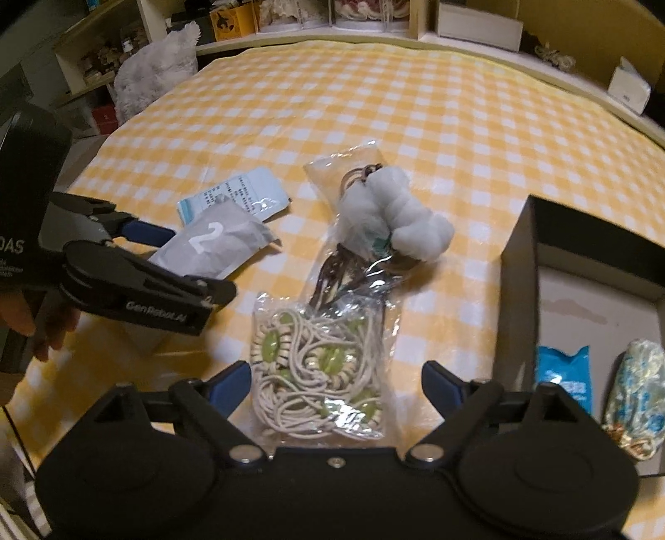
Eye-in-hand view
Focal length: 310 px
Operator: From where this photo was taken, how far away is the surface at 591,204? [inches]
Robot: 9.6
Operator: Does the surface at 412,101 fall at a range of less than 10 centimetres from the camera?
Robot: no
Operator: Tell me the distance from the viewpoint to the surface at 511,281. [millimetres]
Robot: 194
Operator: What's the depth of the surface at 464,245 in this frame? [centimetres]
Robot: 23.9
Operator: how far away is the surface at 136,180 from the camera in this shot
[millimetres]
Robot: 302
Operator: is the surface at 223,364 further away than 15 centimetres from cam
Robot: yes
